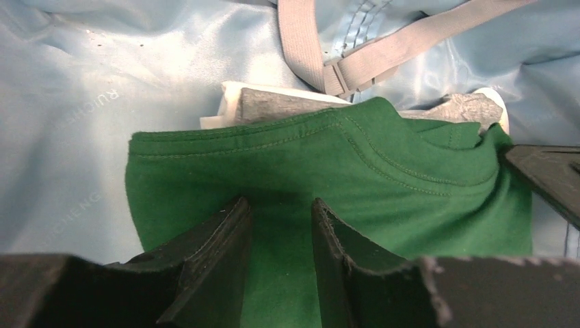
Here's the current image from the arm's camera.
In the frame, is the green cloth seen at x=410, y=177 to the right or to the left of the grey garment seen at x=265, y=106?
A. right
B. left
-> A.
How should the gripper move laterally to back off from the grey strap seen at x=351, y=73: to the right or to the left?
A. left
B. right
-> A.
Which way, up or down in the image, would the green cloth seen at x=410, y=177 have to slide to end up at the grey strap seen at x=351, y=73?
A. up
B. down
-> A.
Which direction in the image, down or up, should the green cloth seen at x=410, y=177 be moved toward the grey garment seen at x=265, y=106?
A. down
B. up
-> B.
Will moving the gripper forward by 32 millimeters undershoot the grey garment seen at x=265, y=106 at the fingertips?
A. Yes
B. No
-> A.
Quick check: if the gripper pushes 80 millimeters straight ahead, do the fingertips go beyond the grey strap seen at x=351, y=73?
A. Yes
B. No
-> B.
